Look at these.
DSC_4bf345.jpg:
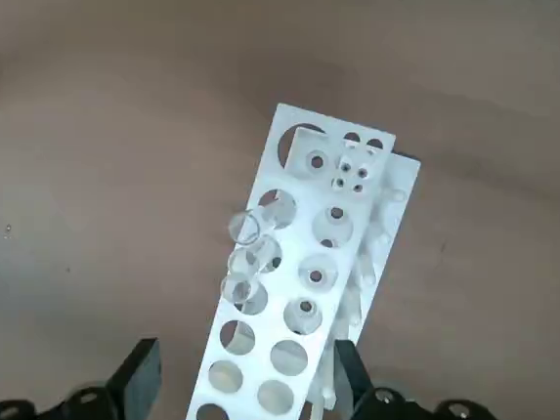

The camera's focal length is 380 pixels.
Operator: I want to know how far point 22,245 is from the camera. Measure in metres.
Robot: 0.362 m.
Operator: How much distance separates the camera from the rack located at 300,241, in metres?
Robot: 0.218 m.
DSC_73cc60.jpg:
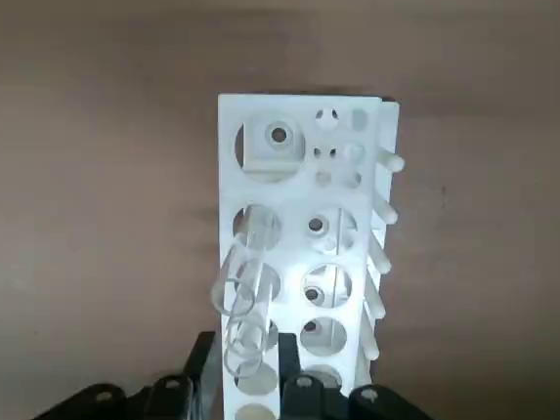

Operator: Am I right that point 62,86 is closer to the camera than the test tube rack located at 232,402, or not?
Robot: No.
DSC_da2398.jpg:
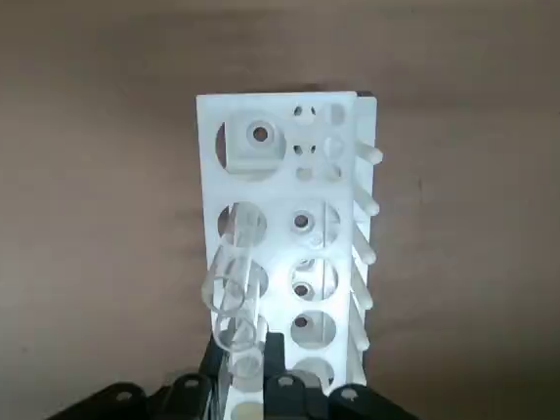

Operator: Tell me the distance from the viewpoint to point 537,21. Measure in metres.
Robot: 0.241 m.
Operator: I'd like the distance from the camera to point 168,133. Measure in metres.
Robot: 0.255 m.
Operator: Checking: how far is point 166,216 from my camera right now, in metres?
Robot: 0.270 m.
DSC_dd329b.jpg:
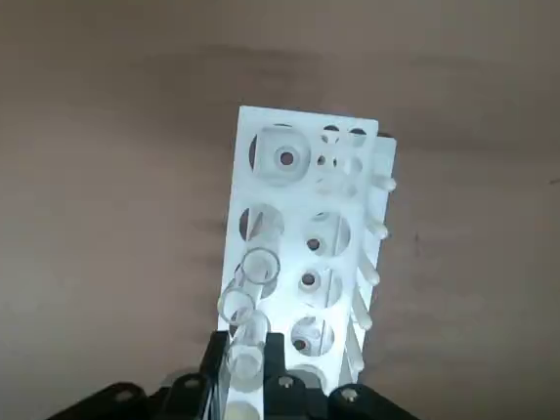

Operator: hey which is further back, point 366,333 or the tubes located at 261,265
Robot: Point 366,333.
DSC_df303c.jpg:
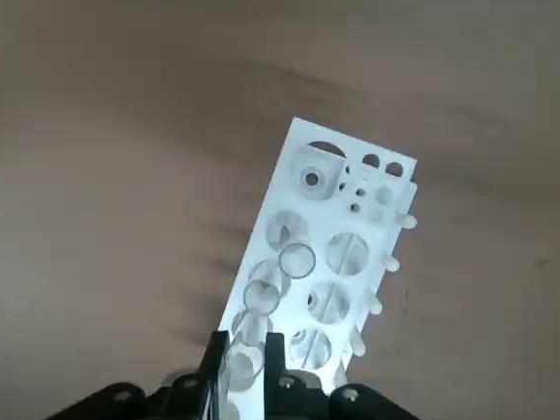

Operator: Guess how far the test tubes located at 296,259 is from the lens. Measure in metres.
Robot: 0.184 m.
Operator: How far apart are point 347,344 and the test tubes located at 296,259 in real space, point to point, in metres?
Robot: 0.052 m.
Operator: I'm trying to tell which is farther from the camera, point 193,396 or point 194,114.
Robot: Point 194,114.
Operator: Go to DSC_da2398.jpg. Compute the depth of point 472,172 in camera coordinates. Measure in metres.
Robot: 0.265 m.
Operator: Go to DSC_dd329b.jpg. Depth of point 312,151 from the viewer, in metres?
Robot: 0.258 m.
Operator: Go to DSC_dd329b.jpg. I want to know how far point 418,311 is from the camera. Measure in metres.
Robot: 0.292 m.
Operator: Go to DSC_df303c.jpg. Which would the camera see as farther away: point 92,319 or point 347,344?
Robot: Point 92,319.
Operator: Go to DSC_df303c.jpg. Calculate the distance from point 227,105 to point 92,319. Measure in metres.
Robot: 0.206 m.
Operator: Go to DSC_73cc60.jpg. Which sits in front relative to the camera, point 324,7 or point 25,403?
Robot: Point 324,7.
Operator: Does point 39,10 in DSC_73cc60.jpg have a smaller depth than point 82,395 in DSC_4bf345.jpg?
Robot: No.
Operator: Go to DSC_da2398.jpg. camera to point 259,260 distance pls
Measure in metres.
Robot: 0.178 m.
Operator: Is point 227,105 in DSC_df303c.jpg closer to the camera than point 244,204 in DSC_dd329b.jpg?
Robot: No.
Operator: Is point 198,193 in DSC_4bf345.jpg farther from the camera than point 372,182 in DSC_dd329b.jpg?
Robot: Yes.
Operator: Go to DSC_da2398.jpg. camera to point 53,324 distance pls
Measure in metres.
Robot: 0.292 m.
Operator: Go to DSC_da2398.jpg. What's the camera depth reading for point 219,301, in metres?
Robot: 0.181 m.
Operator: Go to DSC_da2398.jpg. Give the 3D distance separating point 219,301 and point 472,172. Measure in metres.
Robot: 0.196 m.
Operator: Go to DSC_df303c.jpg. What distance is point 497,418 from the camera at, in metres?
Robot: 0.298 m.
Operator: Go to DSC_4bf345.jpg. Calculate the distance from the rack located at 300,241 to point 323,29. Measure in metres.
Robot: 0.180 m.
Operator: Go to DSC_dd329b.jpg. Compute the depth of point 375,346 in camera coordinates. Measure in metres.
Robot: 0.298 m.
